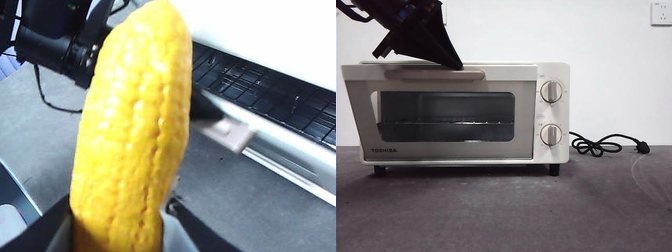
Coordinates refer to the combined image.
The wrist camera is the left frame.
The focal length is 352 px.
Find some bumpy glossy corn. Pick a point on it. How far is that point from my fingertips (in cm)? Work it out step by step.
Where the fingertips would meet: at (118, 203), depth ~ 13.4 cm
Bumpy glossy corn: at (132, 144), depth ~ 10.6 cm
Forward = object depth - fingertip depth = 10.6 - 13.4 = -2.8 cm
Right of the fingertips ~ 0.4 cm
Down from the fingertips ~ -2.3 cm
Distance = sqrt(forward**2 + right**2 + down**2) = sqrt((-2.8)**2 + 0.4**2 + (-2.3)**2) = 3.6 cm
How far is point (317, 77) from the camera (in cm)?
31.5
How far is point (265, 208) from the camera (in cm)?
46.1
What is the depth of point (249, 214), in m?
0.462
